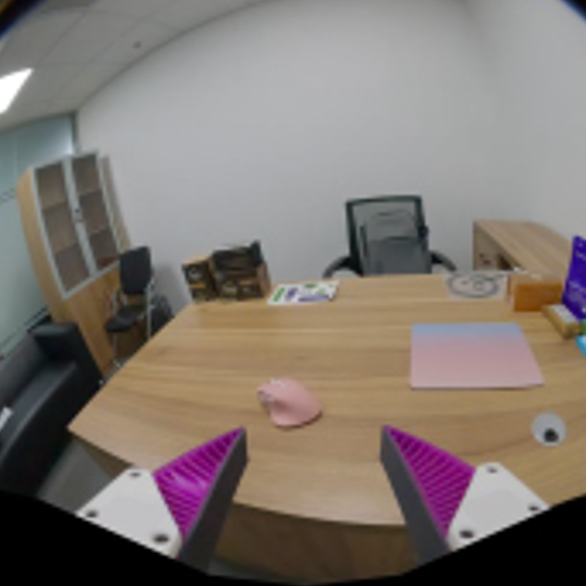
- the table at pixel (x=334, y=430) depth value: 41.4 cm
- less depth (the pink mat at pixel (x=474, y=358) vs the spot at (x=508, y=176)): the pink mat at pixel (x=474, y=358)
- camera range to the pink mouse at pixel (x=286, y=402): 44.9 cm
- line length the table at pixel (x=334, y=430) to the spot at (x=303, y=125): 188.3 cm
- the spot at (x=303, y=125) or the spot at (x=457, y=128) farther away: the spot at (x=303, y=125)
